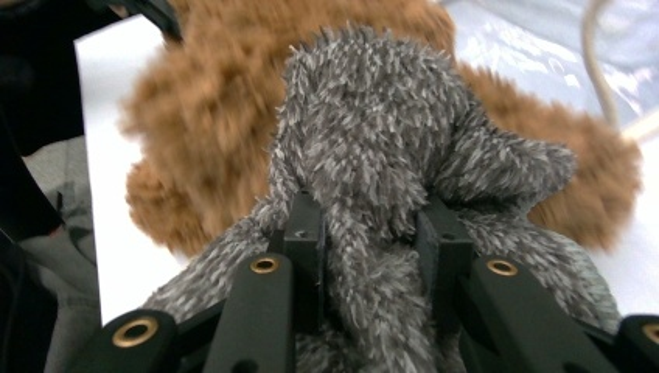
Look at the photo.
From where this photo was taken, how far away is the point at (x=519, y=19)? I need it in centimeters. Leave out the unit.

31.8

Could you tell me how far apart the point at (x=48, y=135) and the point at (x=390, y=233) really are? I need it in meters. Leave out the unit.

1.495

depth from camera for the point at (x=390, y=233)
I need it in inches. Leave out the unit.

3.5

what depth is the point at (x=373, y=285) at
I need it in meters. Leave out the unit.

0.076

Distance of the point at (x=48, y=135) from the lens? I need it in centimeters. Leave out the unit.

118.0

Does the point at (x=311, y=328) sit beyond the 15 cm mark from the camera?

No.

